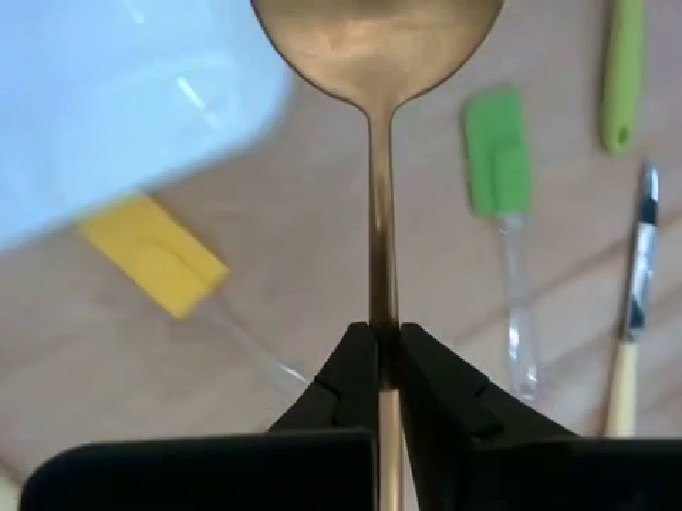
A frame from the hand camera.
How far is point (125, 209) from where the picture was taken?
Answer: 18.9 centimeters.
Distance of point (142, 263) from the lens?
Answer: 19.2 centimeters.
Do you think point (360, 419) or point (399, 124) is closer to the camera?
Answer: Point (360, 419).
